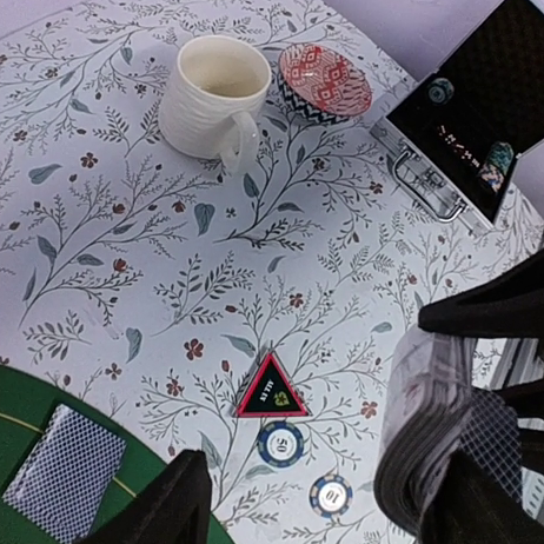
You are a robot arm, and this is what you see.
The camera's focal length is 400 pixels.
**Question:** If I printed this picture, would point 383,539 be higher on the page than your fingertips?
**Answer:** No.

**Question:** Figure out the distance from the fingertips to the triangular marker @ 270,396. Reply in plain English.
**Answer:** roughly 9.3 in

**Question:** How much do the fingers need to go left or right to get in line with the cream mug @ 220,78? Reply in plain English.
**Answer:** Maybe 4.1 in left.

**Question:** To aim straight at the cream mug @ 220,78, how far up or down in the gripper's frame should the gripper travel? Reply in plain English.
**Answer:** About 4.0 in up.

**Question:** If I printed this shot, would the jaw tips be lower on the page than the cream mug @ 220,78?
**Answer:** Yes.

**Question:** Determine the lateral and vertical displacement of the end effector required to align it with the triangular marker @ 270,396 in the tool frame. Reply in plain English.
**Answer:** You'd move 1.7 in left and 5.8 in down.

